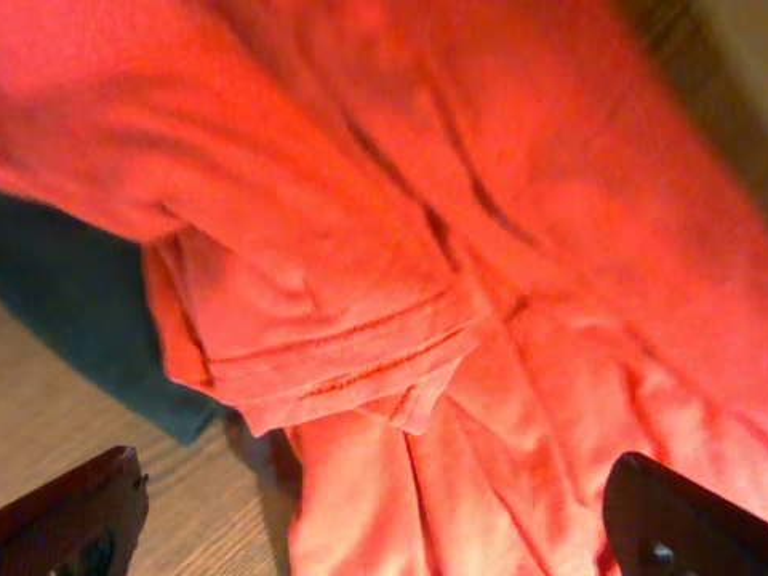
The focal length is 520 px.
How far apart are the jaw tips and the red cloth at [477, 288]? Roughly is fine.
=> 13 centimetres.
